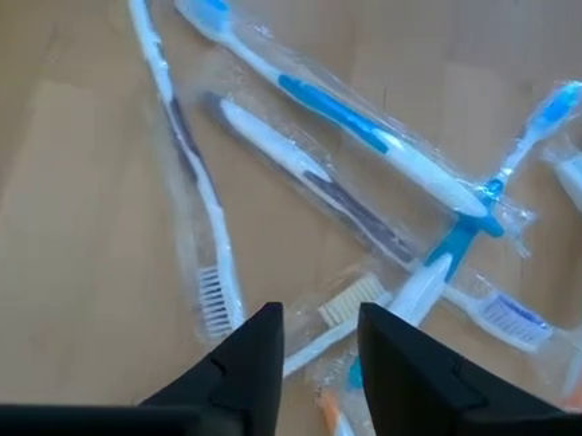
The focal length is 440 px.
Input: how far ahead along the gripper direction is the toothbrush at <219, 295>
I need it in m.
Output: 0.064
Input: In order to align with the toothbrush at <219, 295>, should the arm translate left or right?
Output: left
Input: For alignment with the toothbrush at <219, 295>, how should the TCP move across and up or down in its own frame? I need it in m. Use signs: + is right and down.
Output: [-0.035, 0.025]
